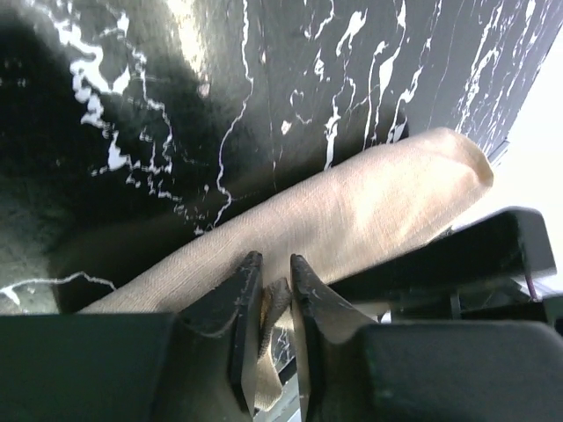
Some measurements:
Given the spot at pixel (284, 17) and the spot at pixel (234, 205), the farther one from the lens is the spot at pixel (234, 205).
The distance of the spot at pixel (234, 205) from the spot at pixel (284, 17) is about 79 mm.
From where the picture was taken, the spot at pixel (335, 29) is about 147 mm away.
